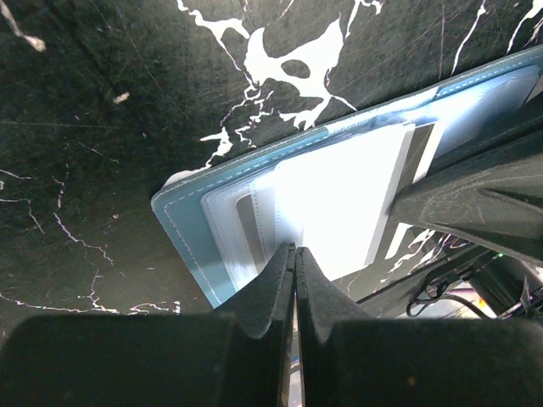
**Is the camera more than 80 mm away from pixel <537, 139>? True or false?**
true

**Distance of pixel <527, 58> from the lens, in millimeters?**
Pixel <527, 58> appears at a camera distance of 135 mm.

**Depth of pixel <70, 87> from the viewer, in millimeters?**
The camera sees pixel <70, 87> at a depth of 75 mm.

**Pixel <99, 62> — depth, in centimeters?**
Along the camera's viewing axis, pixel <99, 62> is 7.4 cm out.

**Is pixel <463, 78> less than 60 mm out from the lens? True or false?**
false

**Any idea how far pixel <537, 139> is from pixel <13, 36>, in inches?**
The segment joining pixel <537, 139> and pixel <13, 36> has a length of 6.0 in.

